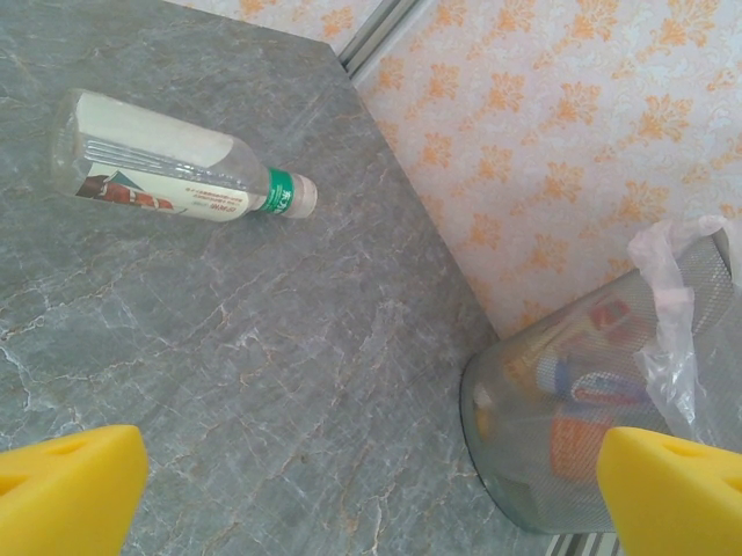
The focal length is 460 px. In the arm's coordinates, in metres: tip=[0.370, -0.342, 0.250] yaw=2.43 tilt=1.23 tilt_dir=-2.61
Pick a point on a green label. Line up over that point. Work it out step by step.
Green label: pixel (279, 199)
Spot straight below the gripper: (75, 551)
Error right in the picture ≈ 0.060 m
Error up in the picture ≈ 0.267 m
Picture right, in the arm's axes = (cos(yaw), sin(yaw)) = (cos(2.43), sin(2.43)) = (-0.757, 0.653)
Picture up, in the arm's axes = (-sin(yaw), cos(yaw)) = (-0.653, -0.757)
Move = error right × picture right + error up × picture up = 0.060 × (-0.757, 0.653) + 0.267 × (-0.653, -0.757) = (-0.220, -0.163) m
Goal = tip + move = (0.370, -0.342) + (-0.220, -0.163) = (0.150, -0.505) m
Length of the move = √((-0.220)² + (-0.163)²) = 0.274 m
Lined up before moving (within 0.02 m)? 0.274 ≥ 0.02, so no
